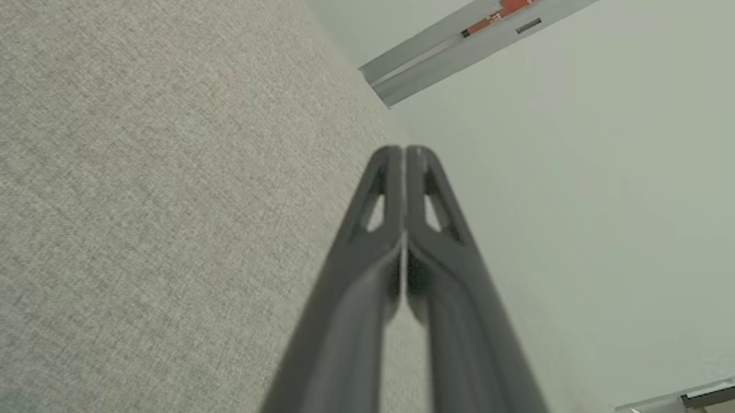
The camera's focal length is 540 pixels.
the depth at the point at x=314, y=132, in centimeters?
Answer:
About 32.7cm.
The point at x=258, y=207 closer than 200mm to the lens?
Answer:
no
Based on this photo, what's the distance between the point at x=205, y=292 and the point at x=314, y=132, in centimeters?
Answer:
Roughly 13.9cm.
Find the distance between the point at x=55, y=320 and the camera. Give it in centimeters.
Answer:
Around 16.9cm.
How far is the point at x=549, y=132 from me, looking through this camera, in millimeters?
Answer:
I'd estimate 792mm.
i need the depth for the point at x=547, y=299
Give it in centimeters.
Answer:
I'd estimate 101.6cm.
